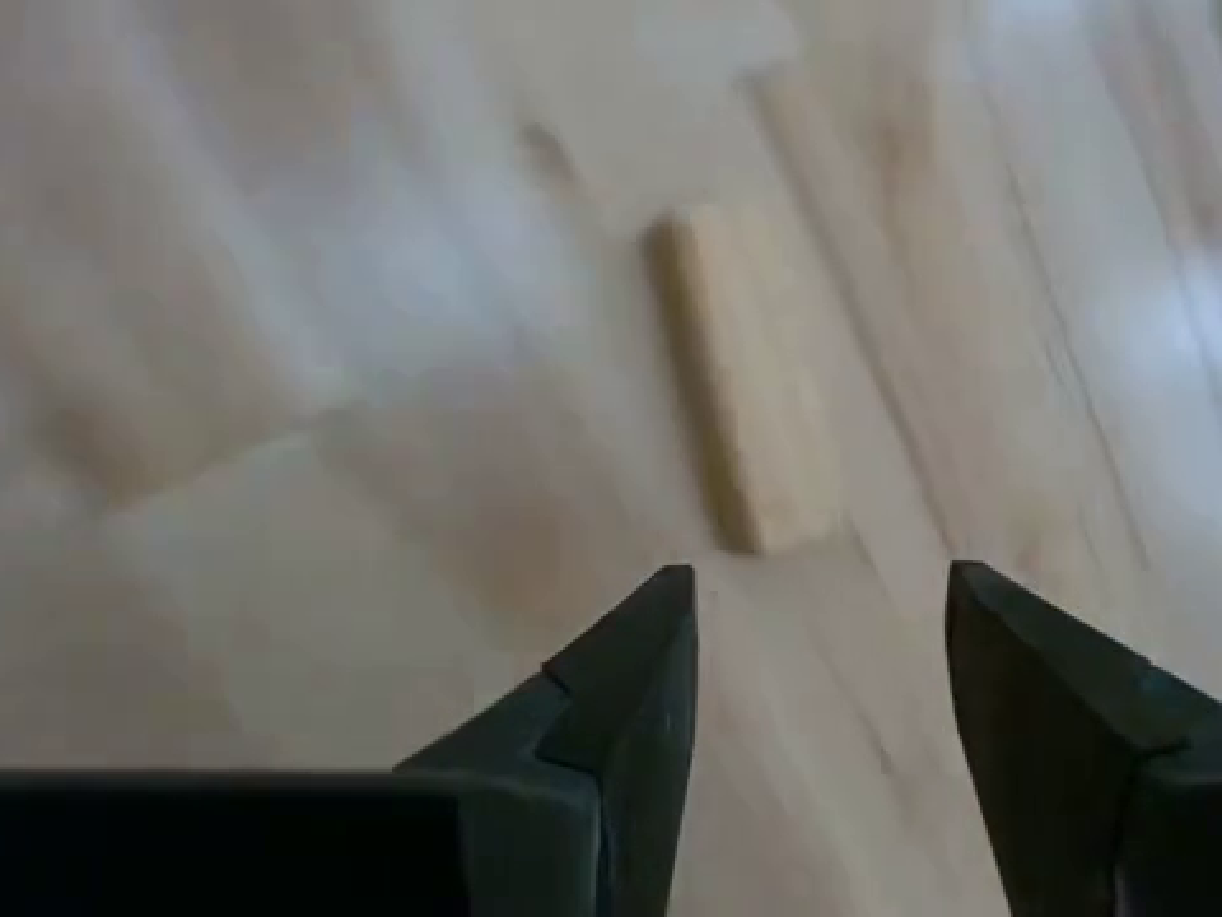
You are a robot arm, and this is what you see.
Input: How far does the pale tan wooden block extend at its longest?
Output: 3.3 inches
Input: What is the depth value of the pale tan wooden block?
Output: 7.8 inches
